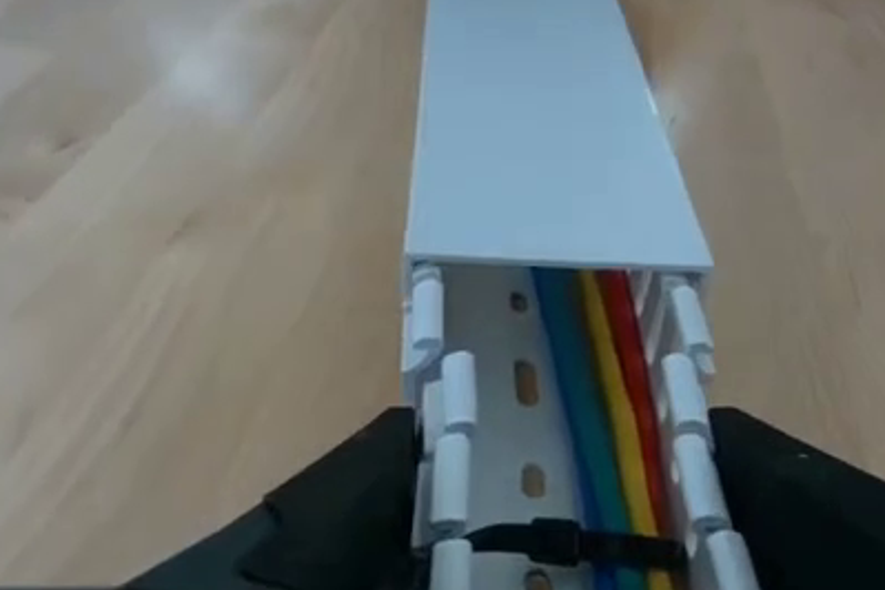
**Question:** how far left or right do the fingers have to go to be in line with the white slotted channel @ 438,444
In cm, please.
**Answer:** Left: 1.9cm

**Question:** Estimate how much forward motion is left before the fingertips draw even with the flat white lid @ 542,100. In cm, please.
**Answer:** Approximately 6.4cm

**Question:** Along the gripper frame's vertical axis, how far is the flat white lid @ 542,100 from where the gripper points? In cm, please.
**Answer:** Up: 4.6cm

